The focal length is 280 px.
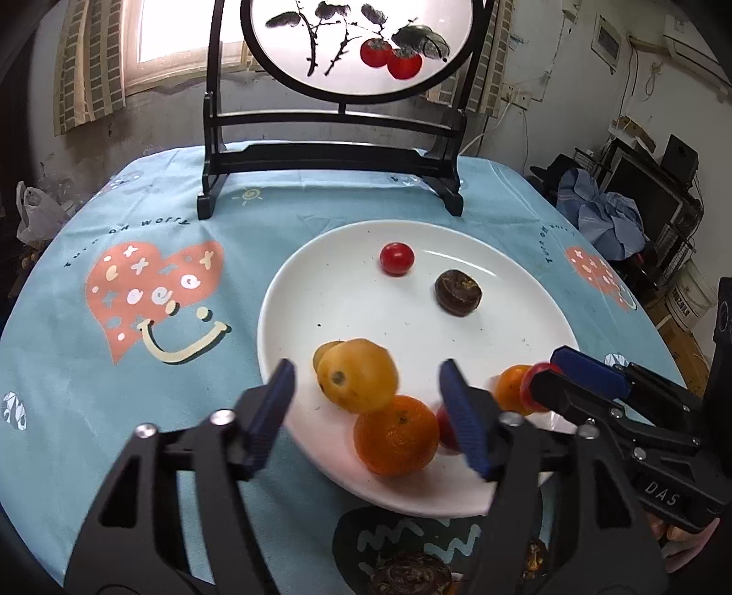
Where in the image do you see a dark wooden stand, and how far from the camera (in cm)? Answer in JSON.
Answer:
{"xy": [329, 156], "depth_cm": 35.4}

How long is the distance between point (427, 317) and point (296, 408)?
13.3cm

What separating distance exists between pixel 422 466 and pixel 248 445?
9.9cm

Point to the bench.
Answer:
(55, 283)

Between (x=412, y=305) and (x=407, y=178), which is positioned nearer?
(x=412, y=305)

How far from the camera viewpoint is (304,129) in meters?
0.845

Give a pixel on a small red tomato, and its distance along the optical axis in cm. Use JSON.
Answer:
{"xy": [397, 258], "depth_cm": 24.5}

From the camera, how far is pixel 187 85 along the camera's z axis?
23.73 inches

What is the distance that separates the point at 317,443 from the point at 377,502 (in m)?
0.043

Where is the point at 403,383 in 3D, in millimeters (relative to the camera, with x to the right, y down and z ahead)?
(26, 64, 185)

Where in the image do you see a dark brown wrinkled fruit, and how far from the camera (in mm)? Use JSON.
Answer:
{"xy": [457, 292], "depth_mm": 226}

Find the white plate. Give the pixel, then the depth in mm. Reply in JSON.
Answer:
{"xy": [366, 311], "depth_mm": 224}

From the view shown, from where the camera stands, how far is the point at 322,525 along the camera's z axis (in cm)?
11.4

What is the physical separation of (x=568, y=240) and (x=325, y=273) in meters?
0.407

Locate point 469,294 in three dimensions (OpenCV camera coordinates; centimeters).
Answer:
(8.8, 0.4, 22.8)

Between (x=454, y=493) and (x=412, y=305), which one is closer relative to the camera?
(x=454, y=493)

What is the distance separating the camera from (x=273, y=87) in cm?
70.8

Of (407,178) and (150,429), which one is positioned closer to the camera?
(150,429)

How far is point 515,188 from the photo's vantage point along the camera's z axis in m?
0.494

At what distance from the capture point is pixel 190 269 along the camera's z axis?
0.729 feet

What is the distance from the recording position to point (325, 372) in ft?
0.465

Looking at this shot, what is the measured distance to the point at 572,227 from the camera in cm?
43.7

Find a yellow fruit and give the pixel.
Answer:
(359, 375)
